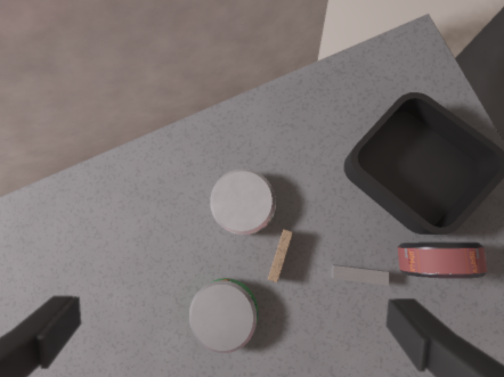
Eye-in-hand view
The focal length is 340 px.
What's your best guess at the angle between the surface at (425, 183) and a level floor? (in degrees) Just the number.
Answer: 0
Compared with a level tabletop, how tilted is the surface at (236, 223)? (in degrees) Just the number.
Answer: 1
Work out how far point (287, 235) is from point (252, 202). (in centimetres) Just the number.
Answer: 6
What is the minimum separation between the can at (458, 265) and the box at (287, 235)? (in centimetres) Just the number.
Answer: 12
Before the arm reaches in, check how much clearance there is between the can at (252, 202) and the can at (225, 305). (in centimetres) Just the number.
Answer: 6
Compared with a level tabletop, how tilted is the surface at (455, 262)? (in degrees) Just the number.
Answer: 3
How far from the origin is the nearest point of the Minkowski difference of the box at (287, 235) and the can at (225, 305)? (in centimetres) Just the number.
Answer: 3
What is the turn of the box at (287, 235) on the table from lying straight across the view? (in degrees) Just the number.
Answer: 72
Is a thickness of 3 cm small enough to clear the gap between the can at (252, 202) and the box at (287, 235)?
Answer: no
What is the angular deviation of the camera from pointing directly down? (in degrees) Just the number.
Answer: 10
